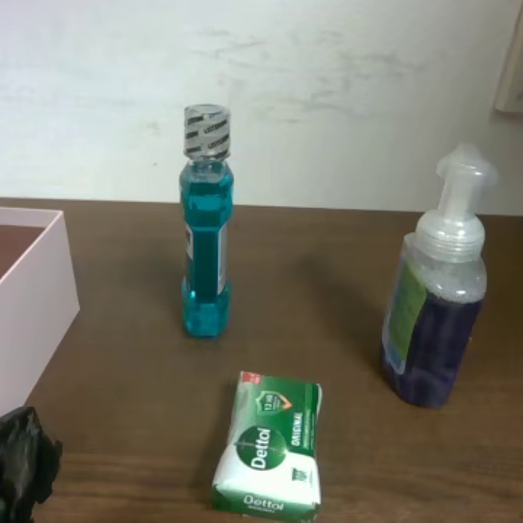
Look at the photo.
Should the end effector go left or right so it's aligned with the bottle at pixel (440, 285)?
right
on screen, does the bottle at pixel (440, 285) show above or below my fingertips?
above
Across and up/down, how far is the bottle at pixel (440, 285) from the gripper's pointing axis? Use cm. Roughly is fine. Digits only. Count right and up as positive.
11, -7
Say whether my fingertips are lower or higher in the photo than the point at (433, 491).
higher
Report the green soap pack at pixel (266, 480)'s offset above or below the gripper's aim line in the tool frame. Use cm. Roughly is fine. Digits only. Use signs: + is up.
-13
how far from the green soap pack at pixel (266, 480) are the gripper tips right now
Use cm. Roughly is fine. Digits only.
17
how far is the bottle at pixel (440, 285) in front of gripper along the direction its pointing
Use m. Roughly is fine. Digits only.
0.19
